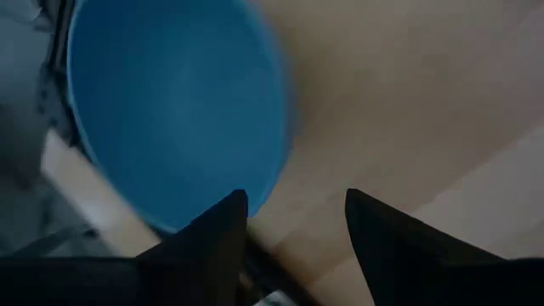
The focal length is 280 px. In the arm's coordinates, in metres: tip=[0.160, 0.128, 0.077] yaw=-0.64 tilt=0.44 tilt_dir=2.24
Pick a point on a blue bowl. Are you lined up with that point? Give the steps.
Blue bowl: at (170, 110)
Spot straight below the gripper: (341, 156)
Gap right in the image ≈ -0.132 m
Gap up in the image ≈ 0.029 m
Image right, in the arm's axes = (cos(yaw), sin(yaw)) = (cos(-0.64), sin(-0.64)) = (0.802, -0.597)
Image up, in the arm's axes = (-sin(yaw), cos(yaw)) = (0.597, 0.802)
Move = gap right · image right + gap up · image up = -0.132 · (0.802, -0.597) + 0.029 · (0.597, 0.802) = (-0.089, 0.102) m
Target = tip + move = (0.160, 0.128) + (-0.089, 0.102) = (0.071, 0.230) m
Length of the move = √((-0.089)² + 0.102²) = 0.135 m
Lined up (within 0.02 m)? 0.135 ≥ 0.02, so no
